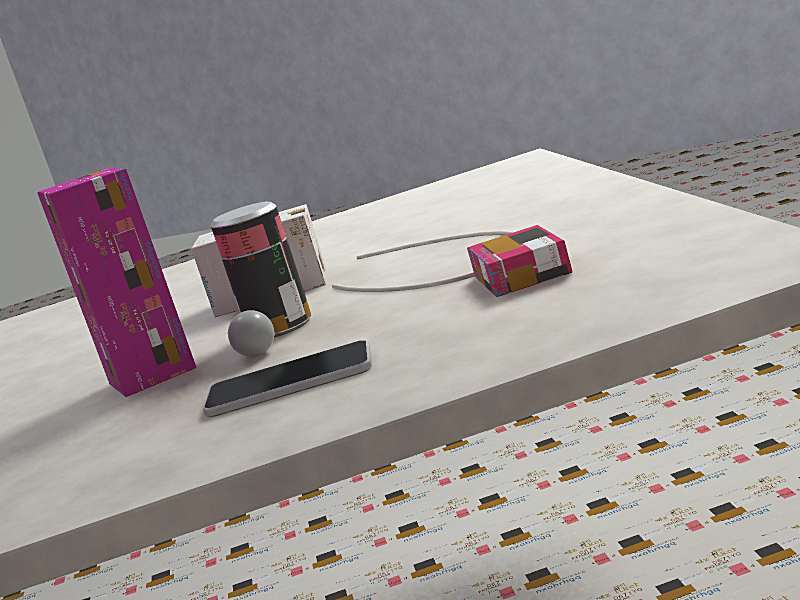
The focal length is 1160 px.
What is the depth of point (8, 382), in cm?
125.8
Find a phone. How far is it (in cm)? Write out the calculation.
Location: (288, 378)
Edge pixels: (205, 402), (370, 354)
Span in pixels = sqrt((370 - 205)^2 + (402 - 354)^2) = 172 px
True span ≈ 14.1 cm
Distance from the camera = focal length * true span / span in pixels = 1160 * 14.1 / 172 = 95.1 cm
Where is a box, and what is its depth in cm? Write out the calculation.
Location: (117, 279)
Edge pixels: (80, 177), (157, 383)
Span in pixels = sqrt((157 - 80)^2 + (383 - 177)^2) = 220 px
True span ≈ 20.1 cm
Distance from the camera = focal length * true span / span in pixels = 1160 * 20.1 / 220 = 106.0 cm
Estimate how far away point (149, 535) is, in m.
0.797
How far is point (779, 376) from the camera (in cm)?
222.1
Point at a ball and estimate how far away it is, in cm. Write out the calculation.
Location: (251, 333)
Edge pixels: (228, 334), (273, 334)
Span in pixels = 273 - 228 = 45 px
True span ≈ 4.1 cm
Distance from the camera = focal length * true span / span in pixels = 1160 * 4.1 / 45 = 105.7 cm
